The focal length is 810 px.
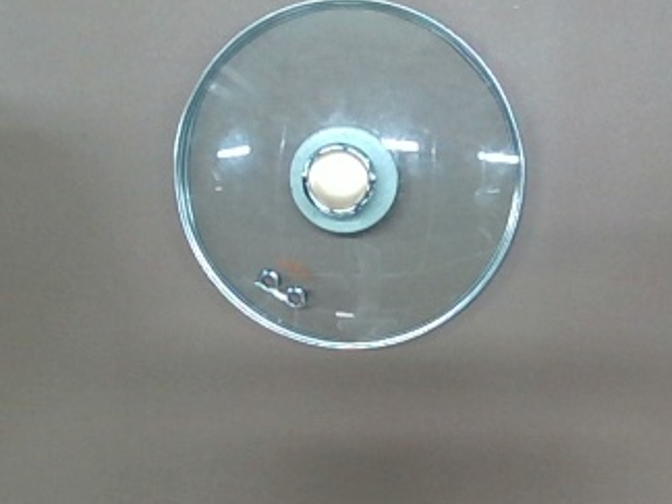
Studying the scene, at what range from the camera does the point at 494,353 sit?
55.8cm

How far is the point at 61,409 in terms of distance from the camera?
601 mm

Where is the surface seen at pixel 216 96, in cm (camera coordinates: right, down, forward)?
(-7.9, -10.6, 56.8)

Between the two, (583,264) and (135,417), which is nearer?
(583,264)

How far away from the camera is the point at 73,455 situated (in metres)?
0.60

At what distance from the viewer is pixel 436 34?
1.786 feet

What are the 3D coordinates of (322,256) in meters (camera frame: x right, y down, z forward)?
(-0.008, 0.003, 0.568)

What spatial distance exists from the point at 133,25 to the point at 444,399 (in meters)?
0.33

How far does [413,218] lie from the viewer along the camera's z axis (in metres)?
0.56

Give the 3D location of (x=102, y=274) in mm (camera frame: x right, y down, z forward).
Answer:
(-160, 16, 589)

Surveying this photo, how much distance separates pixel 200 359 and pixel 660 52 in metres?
0.39

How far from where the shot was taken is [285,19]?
0.56 meters

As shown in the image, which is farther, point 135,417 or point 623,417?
point 135,417

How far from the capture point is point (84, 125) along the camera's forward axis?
58.2 centimetres

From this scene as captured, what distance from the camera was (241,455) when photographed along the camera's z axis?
58.7 cm

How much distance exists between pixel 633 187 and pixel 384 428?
24.4 cm

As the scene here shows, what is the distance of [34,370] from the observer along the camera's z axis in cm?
60.1

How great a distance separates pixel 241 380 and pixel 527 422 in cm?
20.6

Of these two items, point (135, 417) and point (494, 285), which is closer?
point (494, 285)

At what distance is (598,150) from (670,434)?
0.21 meters

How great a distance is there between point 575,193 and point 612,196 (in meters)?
0.03
